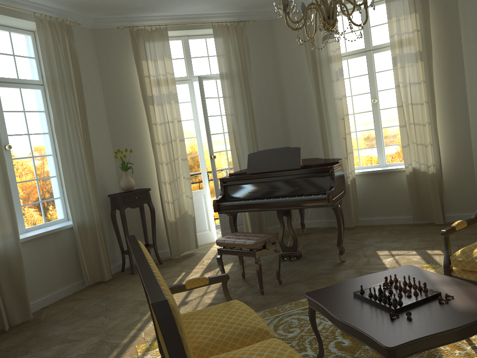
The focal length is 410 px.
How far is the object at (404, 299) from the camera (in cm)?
254.5
